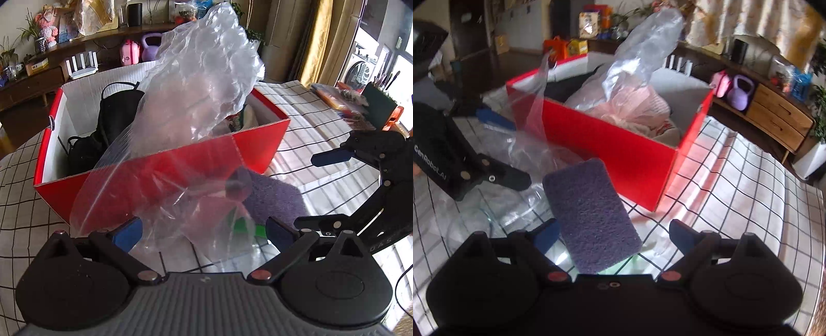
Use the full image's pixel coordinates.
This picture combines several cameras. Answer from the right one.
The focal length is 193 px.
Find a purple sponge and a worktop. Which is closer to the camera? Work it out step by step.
Purple sponge: pixel (591, 214), depth ≈ 18.1 cm
Worktop: pixel (735, 207), depth ≈ 24.7 cm
Comparison: 18.1 < 24.7
Answer: purple sponge
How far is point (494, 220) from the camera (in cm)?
21.0
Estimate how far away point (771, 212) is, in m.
0.238
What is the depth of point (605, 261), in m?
0.166
